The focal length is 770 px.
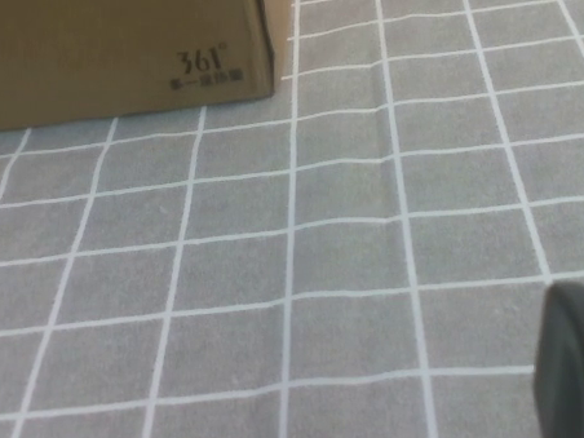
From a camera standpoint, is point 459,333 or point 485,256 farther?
point 485,256

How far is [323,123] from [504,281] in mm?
129

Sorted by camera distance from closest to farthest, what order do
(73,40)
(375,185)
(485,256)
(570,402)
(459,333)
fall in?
(570,402) < (459,333) < (485,256) < (375,185) < (73,40)

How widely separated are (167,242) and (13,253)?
2.77 inches

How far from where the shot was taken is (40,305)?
0.321 m

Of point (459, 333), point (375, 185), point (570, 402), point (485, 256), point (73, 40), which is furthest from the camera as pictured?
point (73, 40)

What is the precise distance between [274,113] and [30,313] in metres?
0.151

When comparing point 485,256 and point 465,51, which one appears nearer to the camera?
point 485,256

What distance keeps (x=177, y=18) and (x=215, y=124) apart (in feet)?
0.183

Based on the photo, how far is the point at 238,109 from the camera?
398 millimetres

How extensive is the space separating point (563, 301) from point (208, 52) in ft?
0.973

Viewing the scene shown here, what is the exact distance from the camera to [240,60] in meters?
0.383

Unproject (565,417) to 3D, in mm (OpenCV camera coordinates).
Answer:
(36, 26, 104)

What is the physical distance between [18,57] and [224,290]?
0.554 feet

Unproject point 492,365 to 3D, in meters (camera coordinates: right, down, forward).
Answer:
(0.068, 0.049, 0.264)

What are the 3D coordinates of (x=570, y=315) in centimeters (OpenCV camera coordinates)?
(3.7, 1.3, 10.4)

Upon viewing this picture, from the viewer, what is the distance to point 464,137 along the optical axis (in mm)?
352

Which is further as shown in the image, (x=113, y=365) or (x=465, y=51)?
(x=465, y=51)

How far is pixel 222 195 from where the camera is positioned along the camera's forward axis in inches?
13.83

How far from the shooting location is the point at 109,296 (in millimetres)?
318

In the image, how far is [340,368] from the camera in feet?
0.895

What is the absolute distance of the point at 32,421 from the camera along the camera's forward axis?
280 millimetres

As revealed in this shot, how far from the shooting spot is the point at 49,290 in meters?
0.327
